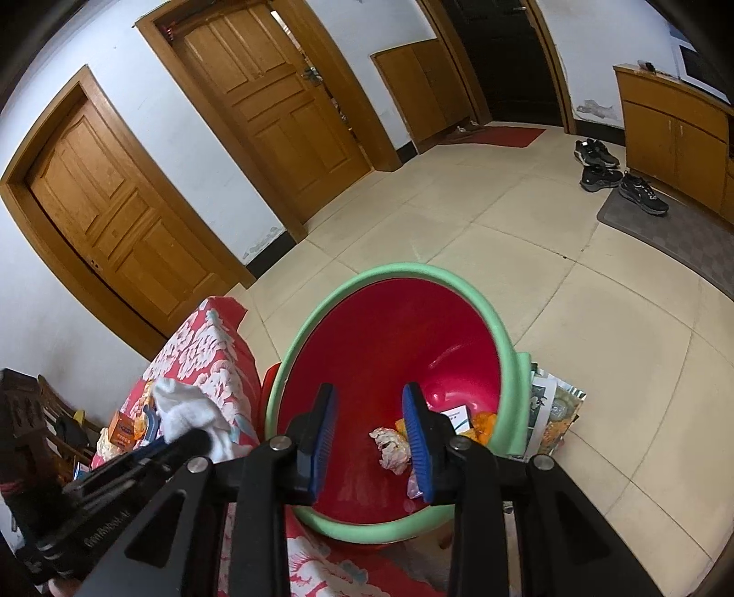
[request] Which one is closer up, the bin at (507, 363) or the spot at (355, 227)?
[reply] The bin at (507, 363).
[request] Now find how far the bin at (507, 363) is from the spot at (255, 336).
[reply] ~4.4 ft.
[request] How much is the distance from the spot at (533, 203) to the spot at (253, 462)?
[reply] ~4.4 ft.
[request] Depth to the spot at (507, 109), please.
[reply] ~5.4 ft.
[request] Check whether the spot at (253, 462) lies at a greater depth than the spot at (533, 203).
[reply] No.
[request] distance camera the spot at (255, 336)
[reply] ~4.4 ft.
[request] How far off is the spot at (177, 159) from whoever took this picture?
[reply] ~3.6 ft.
